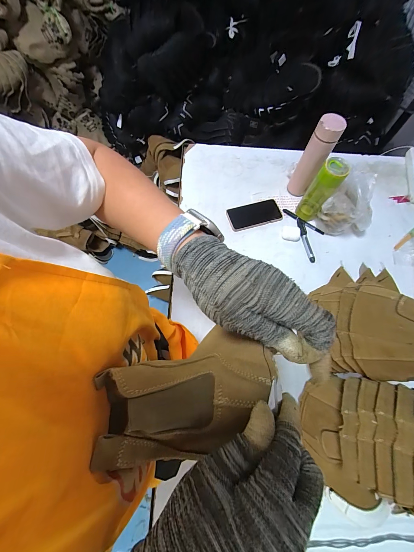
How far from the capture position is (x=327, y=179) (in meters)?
0.627

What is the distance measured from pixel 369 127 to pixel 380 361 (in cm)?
177.5

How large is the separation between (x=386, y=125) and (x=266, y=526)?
6.775ft

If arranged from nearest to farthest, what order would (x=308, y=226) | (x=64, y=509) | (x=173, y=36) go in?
(x=64, y=509), (x=308, y=226), (x=173, y=36)

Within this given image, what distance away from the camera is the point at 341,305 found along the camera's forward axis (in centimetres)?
42.9

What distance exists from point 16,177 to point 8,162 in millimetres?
11

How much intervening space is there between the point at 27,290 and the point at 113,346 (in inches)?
3.60

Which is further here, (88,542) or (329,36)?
(329,36)

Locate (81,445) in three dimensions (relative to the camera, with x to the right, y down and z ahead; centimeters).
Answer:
(-9.9, 13.5, 19.1)

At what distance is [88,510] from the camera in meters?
0.177

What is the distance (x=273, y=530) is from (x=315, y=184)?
73.9 centimetres

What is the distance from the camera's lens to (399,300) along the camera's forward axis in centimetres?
36.4

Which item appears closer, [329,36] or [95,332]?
[95,332]

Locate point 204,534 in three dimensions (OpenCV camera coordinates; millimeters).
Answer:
(-2, 152, 141)

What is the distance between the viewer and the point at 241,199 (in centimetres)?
76.5

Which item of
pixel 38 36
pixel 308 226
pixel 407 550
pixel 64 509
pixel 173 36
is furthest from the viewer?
pixel 38 36

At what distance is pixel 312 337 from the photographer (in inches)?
7.28

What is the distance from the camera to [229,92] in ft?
4.920

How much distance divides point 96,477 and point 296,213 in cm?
77.6

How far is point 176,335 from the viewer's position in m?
0.415

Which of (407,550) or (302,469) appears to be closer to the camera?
(302,469)

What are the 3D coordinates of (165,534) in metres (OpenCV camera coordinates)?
(-0.027, 0.165, 0.153)

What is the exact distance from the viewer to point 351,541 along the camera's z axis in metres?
0.467
